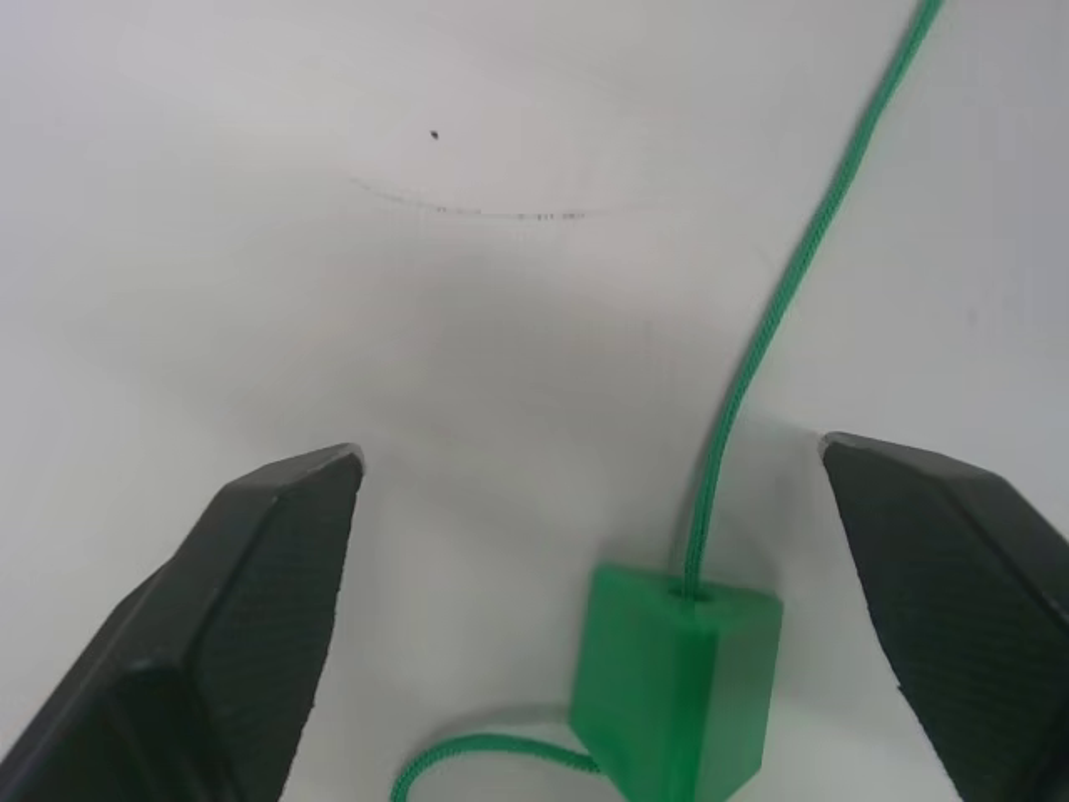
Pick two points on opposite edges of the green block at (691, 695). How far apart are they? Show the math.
Physical span: about 3.1 cm
Edges: (576, 675), (767, 708)
Span in the image = sqrt((767 - 576)^2 + (708 - 675)^2) = 194 px
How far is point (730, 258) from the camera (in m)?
0.116
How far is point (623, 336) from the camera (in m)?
0.119
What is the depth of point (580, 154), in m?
0.119
